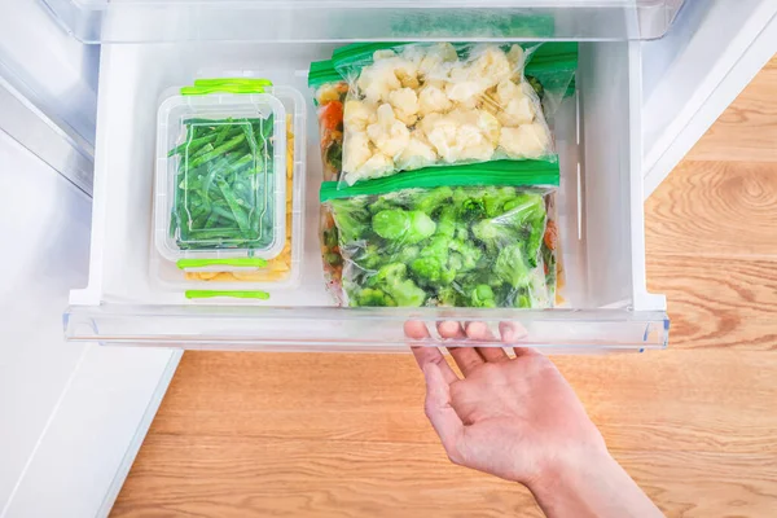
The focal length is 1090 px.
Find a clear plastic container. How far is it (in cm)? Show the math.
Location: (293, 235)
Opposite edges: (220, 297), (303, 100)
Size in pixels = √((303 − 220)² + (297 − 100)²) = 214 px
True size ≈ 17.2 cm
Distance from the camera = focal length × true size ÷ size in pixels = 1090 × 17.2 ÷ 214 = 87.6 cm
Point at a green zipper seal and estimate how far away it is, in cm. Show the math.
Location: (536, 65)
Opposite edges: (311, 67), (575, 65)
Size in pixels = √((575 − 311)² + (67 − 65)²) = 264 px
True size ≈ 20.6 cm
Distance from the camera = focal length × true size ÷ size in pixels = 1090 × 20.6 ÷ 264 = 85.1 cm
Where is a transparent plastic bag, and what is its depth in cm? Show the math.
Location: (448, 236)
Opposite edges: (339, 241), (544, 233)
Size in pixels = √((544 − 339)² + (241 − 233)²) = 205 px
True size ≈ 15.4 cm
Distance from the camera = focal length × true size ÷ size in pixels = 1090 × 15.4 ÷ 205 = 81.9 cm
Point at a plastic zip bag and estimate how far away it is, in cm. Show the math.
Location: (439, 105)
Opposite edges: (346, 113), (563, 90)
Size in pixels = √((563 − 346)² + (113 − 90)²) = 218 px
True size ≈ 16.6 cm
Distance from the camera = focal length × true size ÷ size in pixels = 1090 × 16.6 ÷ 218 = 83.0 cm
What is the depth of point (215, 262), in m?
0.85
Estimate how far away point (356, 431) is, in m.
1.09
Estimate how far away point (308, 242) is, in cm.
91.1
